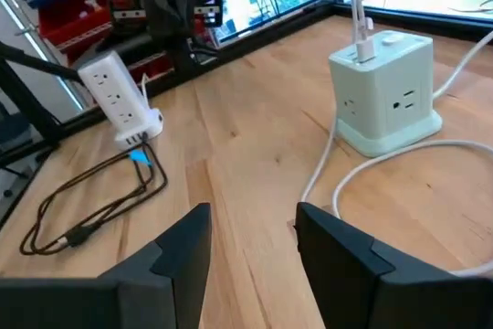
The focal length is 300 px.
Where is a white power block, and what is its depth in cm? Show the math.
Position in the image: (135, 119)
Edges: (100, 57), (143, 137)
Apparent span = sqrt((143 - 100)^2 + (137 - 57)^2) = 91 px
True span: about 14.1 cm
Distance = focal length * true span / apparent span = 300 * 14.1 / 91 = 46.5 cm
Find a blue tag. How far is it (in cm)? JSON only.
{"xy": [138, 155], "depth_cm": 46.4}
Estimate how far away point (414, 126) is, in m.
0.274
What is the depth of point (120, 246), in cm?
32.0
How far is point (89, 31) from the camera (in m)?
2.205
